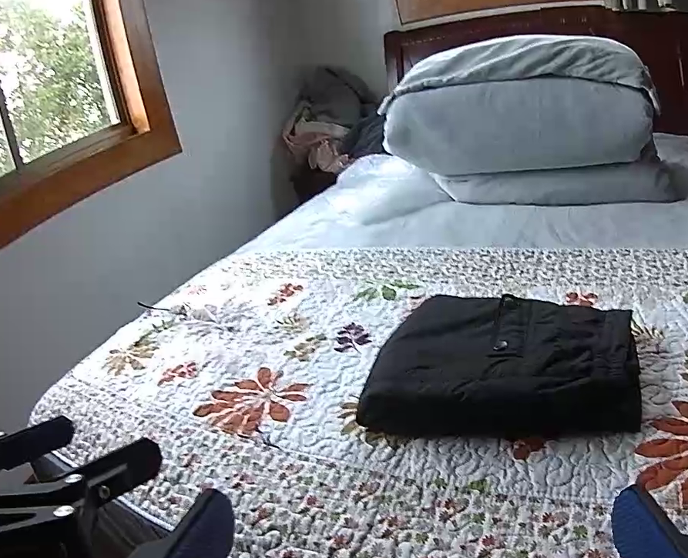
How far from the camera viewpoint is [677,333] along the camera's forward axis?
548 mm

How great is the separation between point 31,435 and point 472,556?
1.222ft

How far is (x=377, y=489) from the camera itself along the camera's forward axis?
18.54 inches

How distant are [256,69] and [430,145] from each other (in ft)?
4.576

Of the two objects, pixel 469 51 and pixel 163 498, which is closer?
pixel 163 498

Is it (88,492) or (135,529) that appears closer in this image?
(88,492)

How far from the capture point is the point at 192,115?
189.7 cm

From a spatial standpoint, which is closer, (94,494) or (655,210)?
(94,494)

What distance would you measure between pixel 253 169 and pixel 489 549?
209.8 cm

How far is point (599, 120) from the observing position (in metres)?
0.998

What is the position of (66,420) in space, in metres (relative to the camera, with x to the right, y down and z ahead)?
(-0.178, 0.079, 0.251)

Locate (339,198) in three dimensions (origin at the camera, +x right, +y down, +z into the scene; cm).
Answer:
(-1.9, -26.2, 152.3)

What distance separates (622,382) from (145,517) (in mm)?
616

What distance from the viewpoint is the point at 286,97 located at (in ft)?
7.872

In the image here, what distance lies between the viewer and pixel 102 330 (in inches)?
60.61

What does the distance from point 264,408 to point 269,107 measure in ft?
6.478

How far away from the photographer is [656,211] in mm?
964

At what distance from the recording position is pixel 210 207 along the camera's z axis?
2.010 meters

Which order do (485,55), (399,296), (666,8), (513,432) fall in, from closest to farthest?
(513,432) → (399,296) → (485,55) → (666,8)

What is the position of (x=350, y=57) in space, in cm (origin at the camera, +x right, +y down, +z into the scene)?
(-0.4, -119.7, 235.6)

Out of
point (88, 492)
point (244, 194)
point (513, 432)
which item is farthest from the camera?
point (244, 194)

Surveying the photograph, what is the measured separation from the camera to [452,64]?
1.222 m

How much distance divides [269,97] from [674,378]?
7.386 ft
